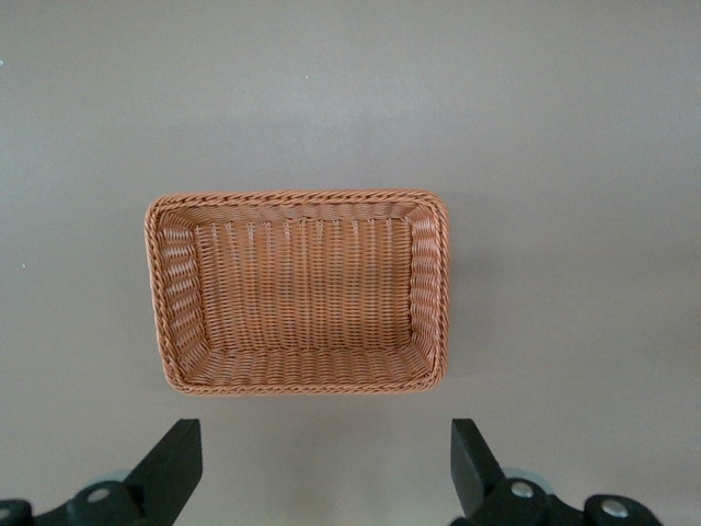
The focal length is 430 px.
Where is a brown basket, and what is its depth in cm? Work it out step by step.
Pixel: (288, 290)
Edges: (153, 294), (447, 290)
Apparent span = √((447 − 153)² + (294 − 290)²) = 294 px
Physical span ≈ 33.9 cm
Distance from the camera = focal length × physical span ÷ apparent span = 430 × 33.9 ÷ 294 = 49.6 cm
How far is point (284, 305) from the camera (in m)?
0.555
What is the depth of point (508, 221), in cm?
53.8
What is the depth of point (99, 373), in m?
0.569
